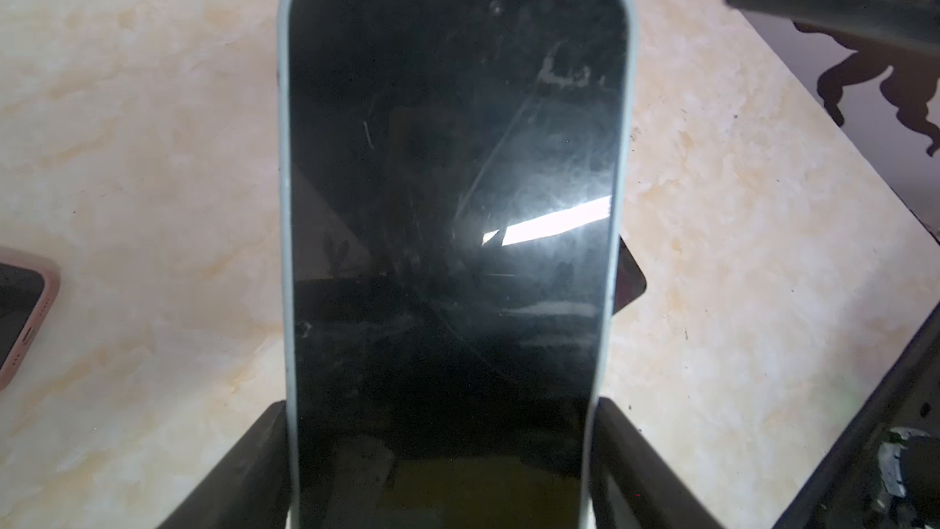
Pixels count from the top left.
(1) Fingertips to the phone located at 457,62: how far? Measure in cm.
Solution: About 8.1 centimeters
